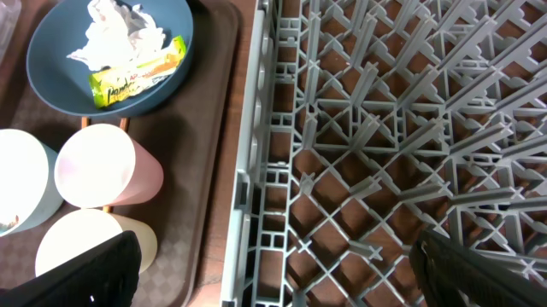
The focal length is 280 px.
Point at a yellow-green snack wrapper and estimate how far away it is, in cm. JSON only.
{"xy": [120, 82], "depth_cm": 34.2}
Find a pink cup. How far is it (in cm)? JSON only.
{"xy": [108, 173], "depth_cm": 24.5}
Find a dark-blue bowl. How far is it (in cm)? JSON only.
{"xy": [57, 73], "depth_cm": 34.0}
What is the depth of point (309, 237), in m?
0.297
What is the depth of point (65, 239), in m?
0.230
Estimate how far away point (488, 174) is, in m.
0.283
